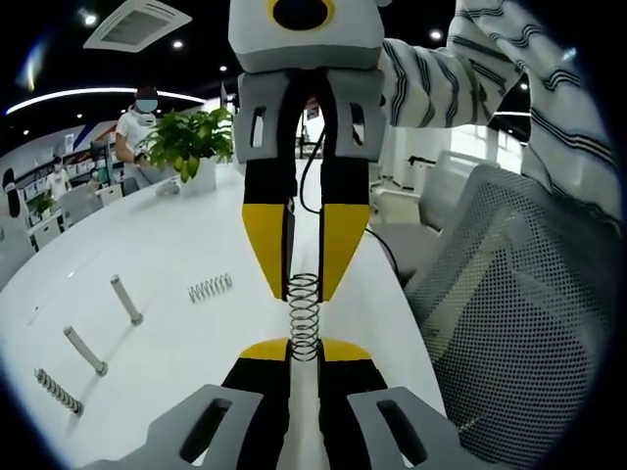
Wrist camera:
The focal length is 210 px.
Need to know the nearer one: the long white table at (148, 246) or the spot at (283, 330).
=> The spot at (283, 330)
Which of the potted plant at (191, 142) and the spot at (362, 390) is at the front, depth-wise?
=> The spot at (362, 390)
How long would a straight line from the spot at (362, 390) to the potted plant at (191, 142) be?
=> 0.718 m
Estimate the camera's range to the spot at (296, 254).
=> 0.291 m
How far from the camera would you say the spot at (263, 350) is?
=> 0.086 m
